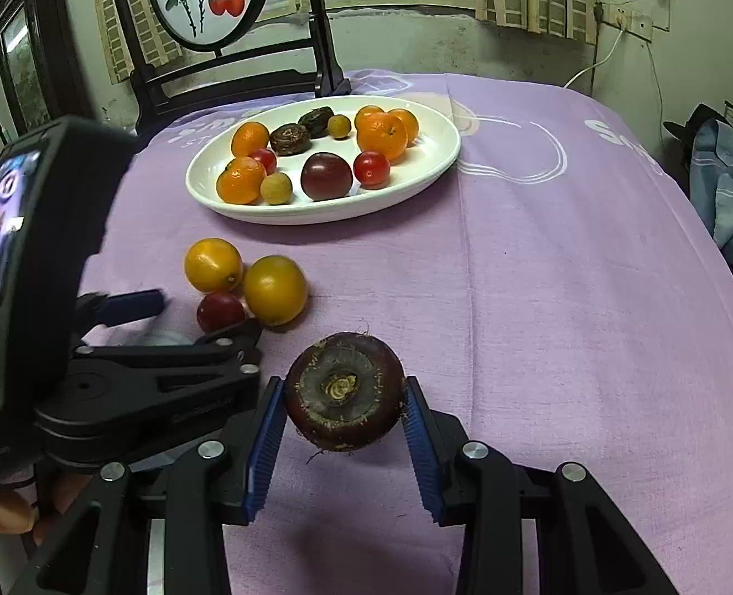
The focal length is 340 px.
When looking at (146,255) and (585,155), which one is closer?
(146,255)

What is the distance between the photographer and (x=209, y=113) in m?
0.481

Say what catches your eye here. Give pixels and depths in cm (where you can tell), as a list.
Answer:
- dark brown water chestnut (343,397)
- dark wooden chair (231,71): 95.3 cm
- purple cloth (563,282): 18.9 cm

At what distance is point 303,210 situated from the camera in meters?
0.208

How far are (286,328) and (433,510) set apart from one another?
0.141 meters

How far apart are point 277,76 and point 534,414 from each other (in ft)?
1.697

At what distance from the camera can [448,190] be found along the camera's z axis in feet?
0.855

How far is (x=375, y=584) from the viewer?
0.335ft

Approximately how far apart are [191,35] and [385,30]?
0.668m

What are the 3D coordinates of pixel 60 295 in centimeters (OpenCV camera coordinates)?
(-8.4, -0.1, 6.5)

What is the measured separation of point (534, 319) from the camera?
176mm

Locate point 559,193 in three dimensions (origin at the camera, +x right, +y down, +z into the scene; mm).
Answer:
(165, -87, 246)

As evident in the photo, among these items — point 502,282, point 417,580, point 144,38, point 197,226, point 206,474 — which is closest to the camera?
point 206,474

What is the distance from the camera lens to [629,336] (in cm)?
15.9

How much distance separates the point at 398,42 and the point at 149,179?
2.876ft

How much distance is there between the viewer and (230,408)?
0.389 ft

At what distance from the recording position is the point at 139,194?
0.326 m

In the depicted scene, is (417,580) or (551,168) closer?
(417,580)
